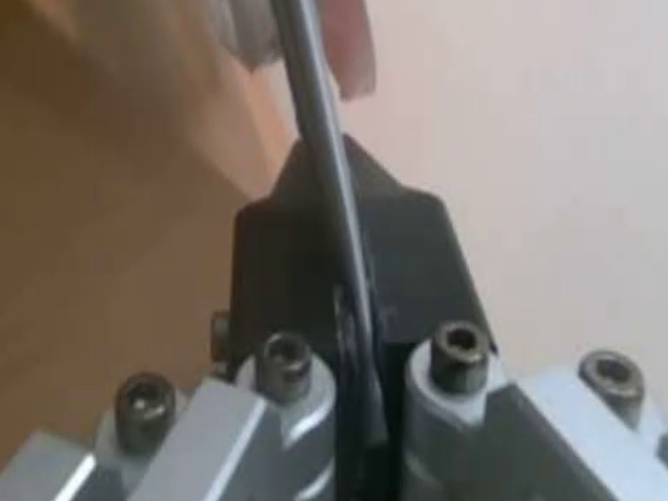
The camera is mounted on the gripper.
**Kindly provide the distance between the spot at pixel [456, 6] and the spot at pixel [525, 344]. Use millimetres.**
149 mm

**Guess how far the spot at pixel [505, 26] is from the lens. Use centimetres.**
40.1 cm

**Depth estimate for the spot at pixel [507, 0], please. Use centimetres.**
40.1 cm

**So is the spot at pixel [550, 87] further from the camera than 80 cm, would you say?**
no

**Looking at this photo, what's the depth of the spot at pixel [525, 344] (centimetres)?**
38.7 cm

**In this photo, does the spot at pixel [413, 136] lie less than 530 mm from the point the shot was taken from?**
yes

